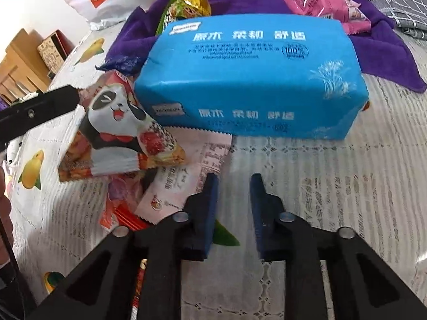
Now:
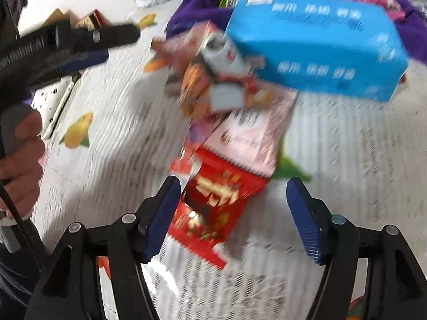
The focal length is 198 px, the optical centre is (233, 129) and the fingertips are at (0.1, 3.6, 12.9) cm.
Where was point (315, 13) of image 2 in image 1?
[244, 40]
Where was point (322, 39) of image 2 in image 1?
[248, 78]
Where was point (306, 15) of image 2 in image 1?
[233, 44]
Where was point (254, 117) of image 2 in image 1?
[182, 175]
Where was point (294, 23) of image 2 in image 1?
[215, 58]
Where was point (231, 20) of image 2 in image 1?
[149, 57]
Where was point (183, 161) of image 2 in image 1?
[108, 217]
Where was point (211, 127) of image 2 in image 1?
[128, 184]
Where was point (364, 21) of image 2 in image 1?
[309, 45]
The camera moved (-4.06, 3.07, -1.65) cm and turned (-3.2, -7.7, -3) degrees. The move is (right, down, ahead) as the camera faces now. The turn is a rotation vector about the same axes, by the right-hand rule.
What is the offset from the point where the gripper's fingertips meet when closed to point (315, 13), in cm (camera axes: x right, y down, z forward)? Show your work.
Match in image 1: (244, 40)
Lens distortion: too large to triangulate
Depth ~ 13.2 cm
Right of the camera ~ 6.7 cm
Down from the camera ~ -9.5 cm
Offset = (right, down, depth) - fingertips = (6.7, -9.5, 13.2) - (0.1, 3.6, 12.9) = (6.6, -13.1, 0.3) cm
Would the fingertips close on that exact spot? no
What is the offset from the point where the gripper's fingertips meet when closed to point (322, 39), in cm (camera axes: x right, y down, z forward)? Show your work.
Match in image 1: (248, 78)
Lens distortion: too large to triangulate
Depth ~ 12.0 cm
Right of the camera ~ 6.3 cm
Down from the camera ~ -6.3 cm
Offset = (right, down, depth) - fingertips = (6.3, -6.3, 12.0) - (0.1, 3.6, 12.9) = (6.2, -9.9, -0.9) cm
Would the fingertips close on that exact spot? no
